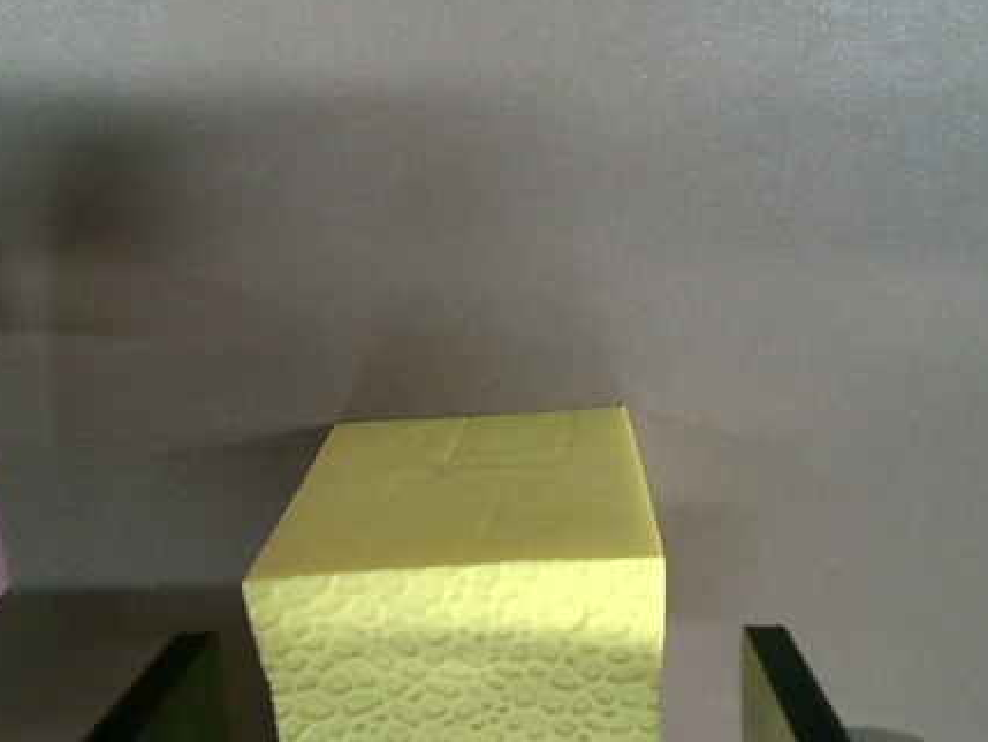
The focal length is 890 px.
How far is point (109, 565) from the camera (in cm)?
18.9
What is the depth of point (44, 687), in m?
0.197
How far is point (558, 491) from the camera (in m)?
0.145
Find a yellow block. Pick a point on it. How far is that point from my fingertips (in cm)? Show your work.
Where the fingertips would meet: pixel (483, 646), depth ≈ 16.4 cm
Yellow block: pixel (457, 581), depth ≈ 12.3 cm
Forward = object depth − fingertip depth = 12.3 − 16.4 = -4.1 cm
Right of the fingertips ≈ -0.1 cm
Down from the fingertips ≈ -2.4 cm
Straight-line distance = √(forward² + right² + down²) = √((-4.1)² + (-0.1)² + (-2.4)²) = 4.8 cm
